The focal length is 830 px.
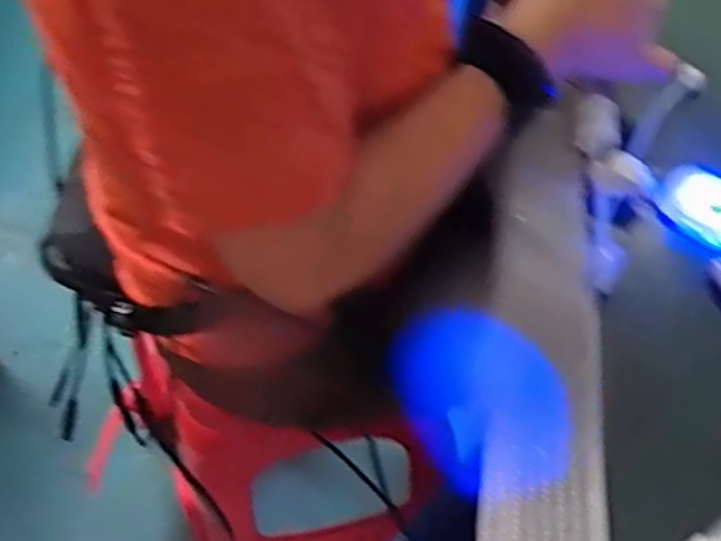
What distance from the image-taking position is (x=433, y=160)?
495 mm

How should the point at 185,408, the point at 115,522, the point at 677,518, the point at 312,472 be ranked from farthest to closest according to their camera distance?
1. the point at 115,522
2. the point at 312,472
3. the point at 185,408
4. the point at 677,518

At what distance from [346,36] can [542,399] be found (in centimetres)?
22.7

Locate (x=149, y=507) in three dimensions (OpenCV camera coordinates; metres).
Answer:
(-0.301, 0.339, 1.196)

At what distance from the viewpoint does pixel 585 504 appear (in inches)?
17.15

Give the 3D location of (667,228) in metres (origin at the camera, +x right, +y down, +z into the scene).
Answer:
(0.200, -0.027, 0.538)

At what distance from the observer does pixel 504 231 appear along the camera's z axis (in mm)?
554

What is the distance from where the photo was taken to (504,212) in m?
0.557

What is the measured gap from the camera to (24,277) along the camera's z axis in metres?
1.302

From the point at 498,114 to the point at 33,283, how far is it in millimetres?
985

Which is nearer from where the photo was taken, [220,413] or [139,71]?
[139,71]

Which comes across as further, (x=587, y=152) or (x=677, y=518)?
(x=587, y=152)

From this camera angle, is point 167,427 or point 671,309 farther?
point 167,427

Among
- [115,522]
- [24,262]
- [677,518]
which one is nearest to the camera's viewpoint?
[677,518]

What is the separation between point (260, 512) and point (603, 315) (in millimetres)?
574

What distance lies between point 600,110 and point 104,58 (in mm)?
320

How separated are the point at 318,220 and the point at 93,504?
2.960 ft

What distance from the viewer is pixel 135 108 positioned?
0.411 meters

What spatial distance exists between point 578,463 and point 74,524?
94.4 centimetres

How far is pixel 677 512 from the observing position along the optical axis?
0.464 m

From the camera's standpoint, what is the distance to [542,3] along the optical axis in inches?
20.52

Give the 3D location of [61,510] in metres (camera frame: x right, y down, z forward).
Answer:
(-0.427, 0.343, 1.197)

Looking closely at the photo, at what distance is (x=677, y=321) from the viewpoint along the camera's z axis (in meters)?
0.508
